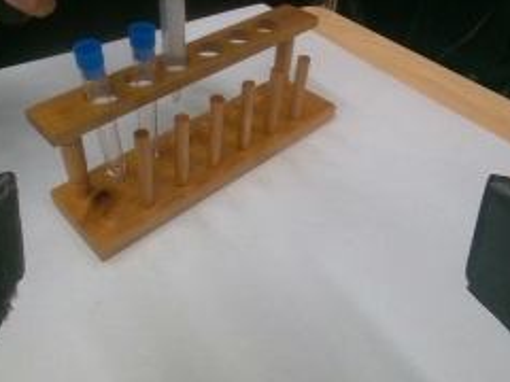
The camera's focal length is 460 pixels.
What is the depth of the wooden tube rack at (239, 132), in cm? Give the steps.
True span ≈ 20.3 cm
Edges: (55, 187), (304, 87)
Span in the image = sqrt((304 - 55)^2 + (187 - 87)^2) = 268 px
Distance = focal length * true span / span in the image = 460 * 20.3 / 268 = 34.8 cm
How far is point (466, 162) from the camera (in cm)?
36.5
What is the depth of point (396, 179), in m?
0.351
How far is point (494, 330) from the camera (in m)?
0.255
